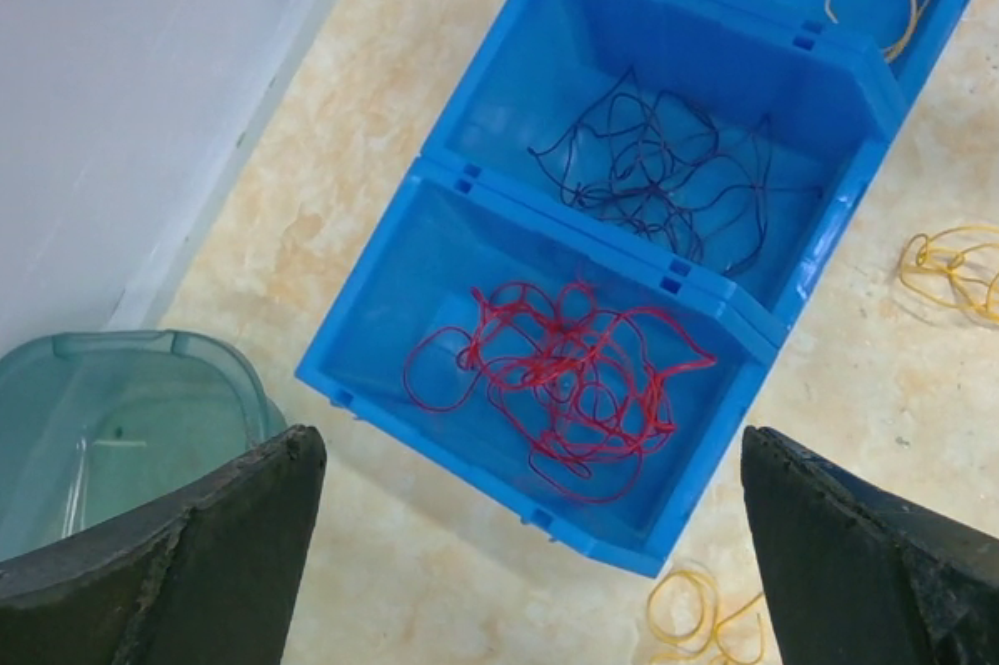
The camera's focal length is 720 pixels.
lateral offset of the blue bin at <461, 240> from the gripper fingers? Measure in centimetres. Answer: Left 4.8 centimetres
